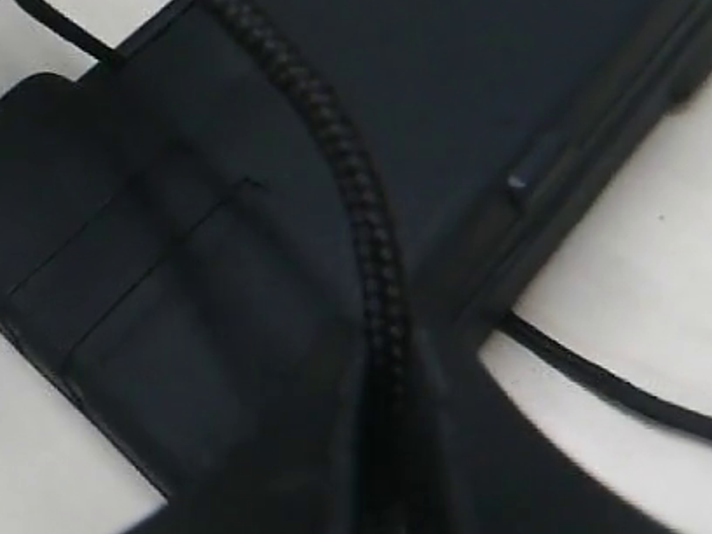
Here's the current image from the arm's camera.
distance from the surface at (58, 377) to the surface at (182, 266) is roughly 1.8 inches
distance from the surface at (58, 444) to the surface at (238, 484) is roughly 10.2 inches
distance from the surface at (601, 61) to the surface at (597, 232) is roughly 2.4 inches
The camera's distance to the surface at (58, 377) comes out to 10.0 inches.
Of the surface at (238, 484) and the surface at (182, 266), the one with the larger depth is the surface at (182, 266).
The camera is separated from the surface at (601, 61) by 10.2 inches.
